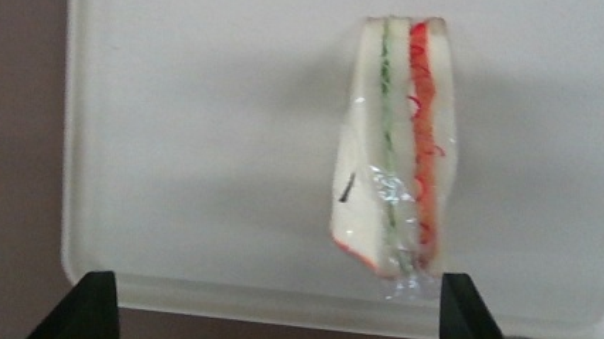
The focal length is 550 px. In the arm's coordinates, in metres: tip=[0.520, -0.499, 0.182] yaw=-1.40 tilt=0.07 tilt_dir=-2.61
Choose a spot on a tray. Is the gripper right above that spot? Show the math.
Tray: at (193, 82)
Where the gripper would land: (294, 121)
Error right in the image ≈ -0.060 m
Error up in the image ≈ 0.025 m
Image right, in the arm's axes = (cos(yaw), sin(yaw)) = (cos(-1.40), sin(-1.40)) = (0.170, -0.985)
Image up, in the arm's axes = (-sin(yaw), cos(yaw)) = (0.985, 0.170)
Move = error right × image right + error up × image up = -0.060 × (0.170, -0.985) + 0.025 × (0.985, 0.170) = (0.014, 0.063) m
Goal = tip + move = (0.520, -0.499) + (0.014, 0.063) = (0.534, -0.436) m
Length of the move = √(0.014² + 0.063²) = 0.065 m
Lined up (within 0.02 m)? 0.065 ≥ 0.02, so no
